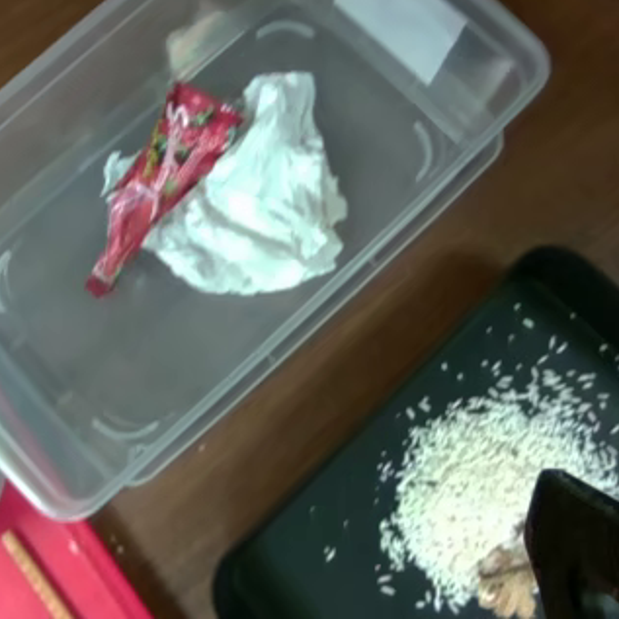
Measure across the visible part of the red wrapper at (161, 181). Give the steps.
Actual span ≈ 13.7 cm
Opposite edges: (96, 293), (210, 98)
Span in the image = sqrt((210 - 96)^2 + (293 - 98)^2) = 226 px
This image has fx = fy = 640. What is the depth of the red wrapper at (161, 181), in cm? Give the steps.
Distance from the camera = focal length * actual span / span in the image = 640 * 13.7 / 226 = 38.8 cm
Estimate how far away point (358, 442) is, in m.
0.367
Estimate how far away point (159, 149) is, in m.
0.381
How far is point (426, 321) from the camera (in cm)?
38.3
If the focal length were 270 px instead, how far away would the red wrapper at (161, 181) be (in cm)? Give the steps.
Distance from the camera = focal length * actual span / span in the image = 270 * 13.7 / 226 = 16.4 cm
